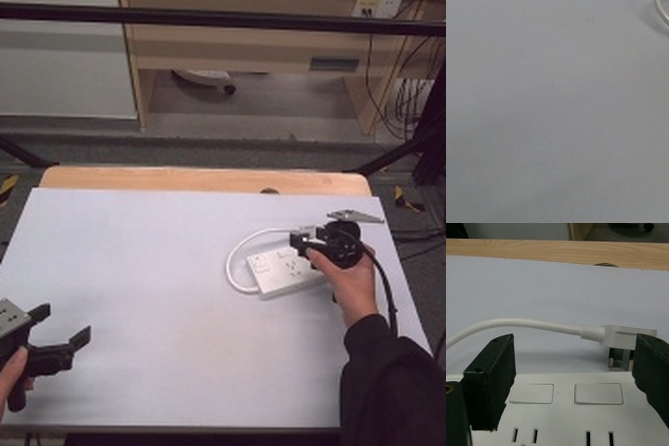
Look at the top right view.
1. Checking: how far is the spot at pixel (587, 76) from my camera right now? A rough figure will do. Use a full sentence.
The image puts the spot at pixel (587, 76) at a depth of 27 centimeters.
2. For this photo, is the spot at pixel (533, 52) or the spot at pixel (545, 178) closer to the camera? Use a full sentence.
Of the spot at pixel (533, 52) and the spot at pixel (545, 178), nearest the camera position is the spot at pixel (545, 178).
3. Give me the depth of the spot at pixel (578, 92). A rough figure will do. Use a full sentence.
The estimated depth of the spot at pixel (578, 92) from the camera is 26 centimeters.
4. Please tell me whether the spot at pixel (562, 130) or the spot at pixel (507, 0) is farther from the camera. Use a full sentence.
Looking at the spot at pixel (562, 130) and the spot at pixel (507, 0), the one further back is the spot at pixel (507, 0).
